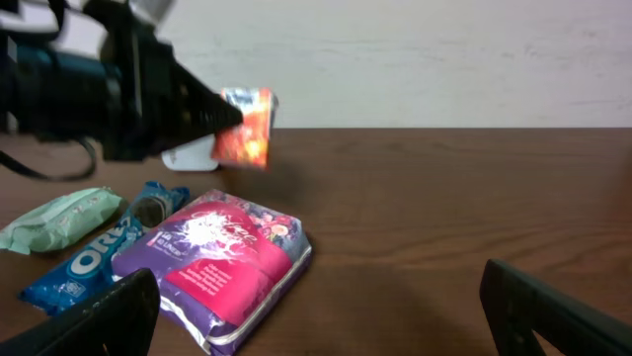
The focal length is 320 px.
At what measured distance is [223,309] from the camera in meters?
0.220

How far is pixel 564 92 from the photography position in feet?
1.800

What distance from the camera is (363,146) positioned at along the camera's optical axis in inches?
21.08

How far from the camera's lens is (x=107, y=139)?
22.0 cm

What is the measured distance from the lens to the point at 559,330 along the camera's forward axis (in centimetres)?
6.7

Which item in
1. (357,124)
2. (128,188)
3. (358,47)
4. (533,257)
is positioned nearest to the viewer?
(533,257)

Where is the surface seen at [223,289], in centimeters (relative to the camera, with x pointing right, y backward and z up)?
(-6.4, -23.0, -8.1)

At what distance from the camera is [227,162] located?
292 millimetres

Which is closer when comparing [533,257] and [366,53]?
[533,257]

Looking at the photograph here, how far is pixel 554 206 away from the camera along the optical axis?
1.269 ft

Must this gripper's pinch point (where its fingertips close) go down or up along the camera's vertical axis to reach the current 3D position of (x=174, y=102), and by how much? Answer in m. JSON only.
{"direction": "up", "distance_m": 0.088}

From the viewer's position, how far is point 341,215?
0.384 meters

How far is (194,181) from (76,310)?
41.1 centimetres

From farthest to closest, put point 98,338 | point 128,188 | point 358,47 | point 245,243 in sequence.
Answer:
point 358,47
point 128,188
point 245,243
point 98,338

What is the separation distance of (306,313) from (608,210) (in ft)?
1.244

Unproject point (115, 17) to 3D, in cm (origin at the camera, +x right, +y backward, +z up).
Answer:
(-13.9, -22.3, 11.2)

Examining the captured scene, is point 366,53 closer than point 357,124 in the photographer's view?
Yes

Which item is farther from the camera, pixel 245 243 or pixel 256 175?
pixel 256 175

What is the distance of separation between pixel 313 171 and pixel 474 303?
269 mm

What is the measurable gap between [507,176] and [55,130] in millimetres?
499

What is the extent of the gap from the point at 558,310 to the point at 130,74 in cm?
23.7

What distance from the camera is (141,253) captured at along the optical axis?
10.52 inches

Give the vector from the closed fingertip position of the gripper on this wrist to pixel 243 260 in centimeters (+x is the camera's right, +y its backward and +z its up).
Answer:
(-5.4, -15.6, -3.1)

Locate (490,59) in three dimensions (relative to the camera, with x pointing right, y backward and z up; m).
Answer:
(0.294, -0.528, 0.194)

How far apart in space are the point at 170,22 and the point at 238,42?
116 millimetres

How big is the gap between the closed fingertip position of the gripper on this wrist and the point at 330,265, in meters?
0.229

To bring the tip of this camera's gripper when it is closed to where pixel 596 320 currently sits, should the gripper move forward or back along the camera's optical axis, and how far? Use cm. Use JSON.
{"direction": "back", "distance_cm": 3.4}
